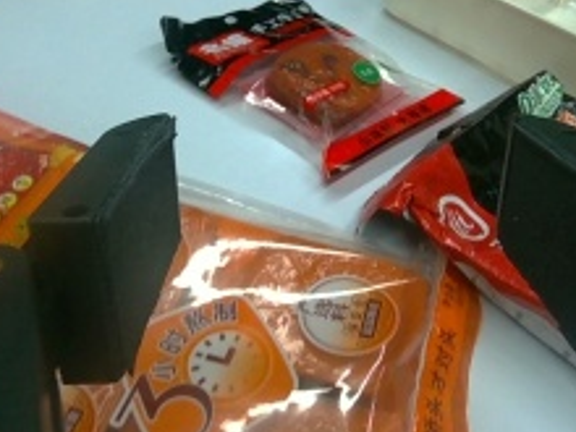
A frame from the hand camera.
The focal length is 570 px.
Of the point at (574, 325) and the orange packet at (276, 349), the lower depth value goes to the point at (574, 325).
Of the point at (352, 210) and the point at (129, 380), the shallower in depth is the point at (129, 380).
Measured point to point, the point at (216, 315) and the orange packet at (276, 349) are 2.5 cm apart.
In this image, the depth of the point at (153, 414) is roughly 17.8 cm.
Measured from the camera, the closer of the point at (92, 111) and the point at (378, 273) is the point at (378, 273).
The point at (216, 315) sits 20.3 cm from the camera.
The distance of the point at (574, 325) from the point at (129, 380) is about 14.1 cm.
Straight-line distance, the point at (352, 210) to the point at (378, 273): 5.5 cm.
